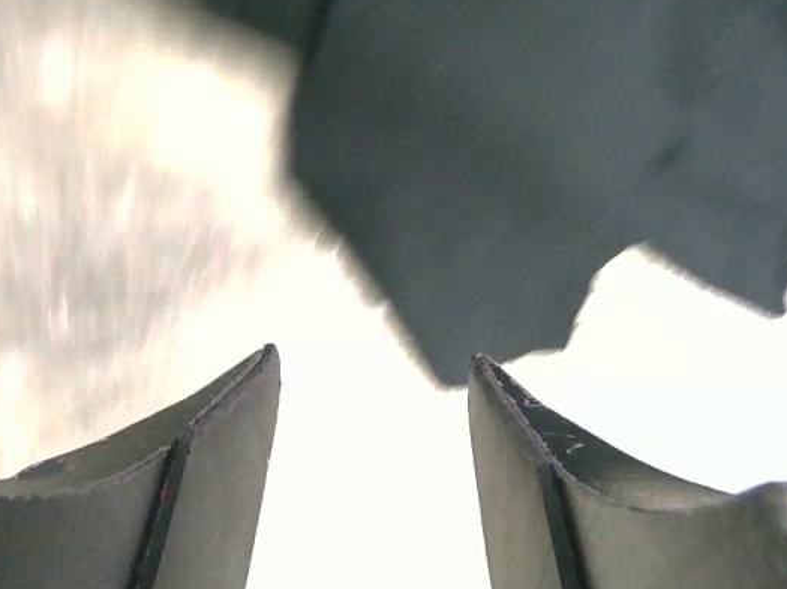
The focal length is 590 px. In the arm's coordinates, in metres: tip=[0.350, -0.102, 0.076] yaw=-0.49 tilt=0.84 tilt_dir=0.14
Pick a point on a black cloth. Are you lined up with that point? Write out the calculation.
Black cloth: at (523, 105)
Where the gripper would land, going straight down: (252, 289)
Error right in the picture ≈ 0.123 m
Error up in the picture ≈ 0.050 m
Picture right, in the arm's axes = (cos(yaw), sin(yaw)) = (cos(-0.49), sin(-0.49)) = (0.882, -0.471)
Picture up, in the arm's axes = (-sin(yaw), cos(yaw)) = (0.471, 0.882)
Move = error right · picture right + error up · picture up = 0.123 · (0.882, -0.471) + 0.050 · (0.471, 0.882) = (0.132, -0.014) m
Goal = tip + move = (0.350, -0.102) + (0.132, -0.014) = (0.482, -0.116) m
Distance to move = √(0.132² + (-0.014)²) = 0.133 m
Lined up (within 0.02 m)? 0.133 ≥ 0.02, so no
